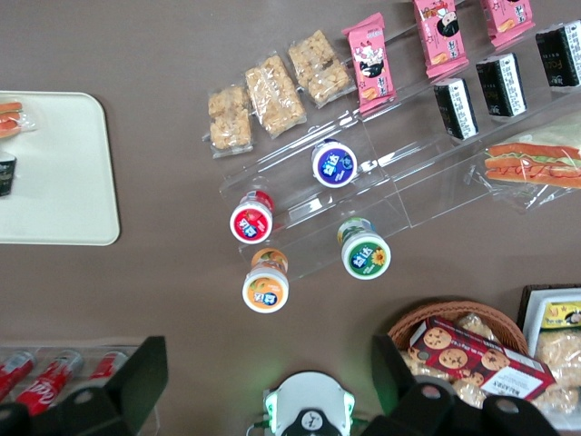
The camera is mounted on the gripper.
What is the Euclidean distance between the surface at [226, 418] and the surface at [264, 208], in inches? around 22.3 in
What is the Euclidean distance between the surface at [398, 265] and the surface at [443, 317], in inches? around 4.9 in
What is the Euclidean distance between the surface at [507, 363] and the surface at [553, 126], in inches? around 16.7 in
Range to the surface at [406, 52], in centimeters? around 54.6 cm
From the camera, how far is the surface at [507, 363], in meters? around 0.609 m
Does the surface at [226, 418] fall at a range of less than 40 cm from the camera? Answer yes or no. no
